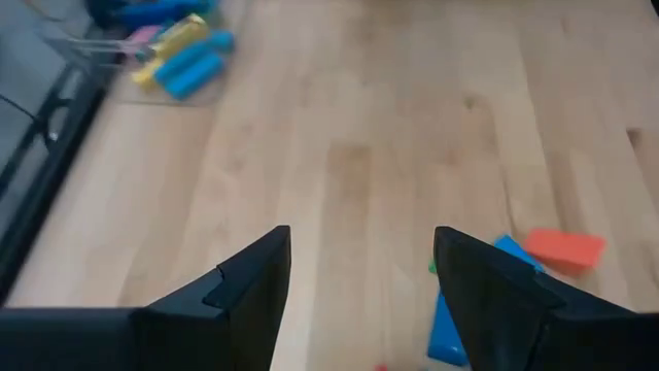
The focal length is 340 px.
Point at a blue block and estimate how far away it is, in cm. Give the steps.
Location: (196, 76)
Opposite edges: (170, 93), (221, 59)
Size in pixels = √((221 - 170)² + (93 - 59)²) = 61 px
Real size ≈ 7.8 cm
Distance from the camera = focal length × real size / size in pixels = 340 × 7.8 / 61 = 43.5 cm
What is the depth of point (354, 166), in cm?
36.5
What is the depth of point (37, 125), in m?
0.40
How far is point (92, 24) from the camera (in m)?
0.48
